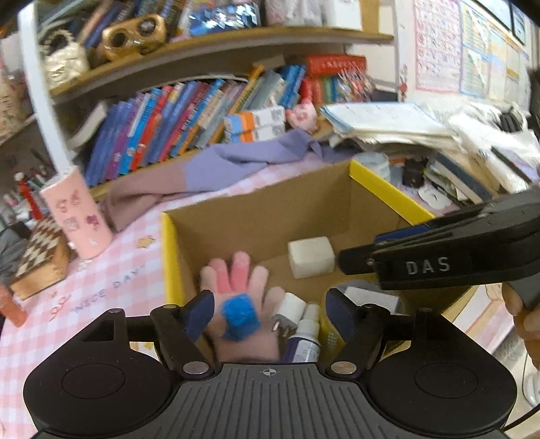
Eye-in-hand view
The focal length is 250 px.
From the camera, how far is the spot at pixel 304,92, in centimeters? Roughly is fine. Return JSON. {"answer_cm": 62}
Which object, the spot at pixel 347,327 or the spot at pixel 310,316, has more distance to the camera? Return JSON. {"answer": "spot at pixel 310,316"}
Who is nearer to the camera, the spot at pixel 181,106 or the spot at pixel 140,46? Return JSON. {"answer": "spot at pixel 140,46"}
For this image, is the camera closer to the spot at pixel 237,333 or not, when compared with the spot at pixel 330,95? Return JSON. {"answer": true}
Could you work out the distance between the spot at pixel 310,316 and the spot at pixel 140,46, in centimeters? Roughly is fine. Return JSON. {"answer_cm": 58}
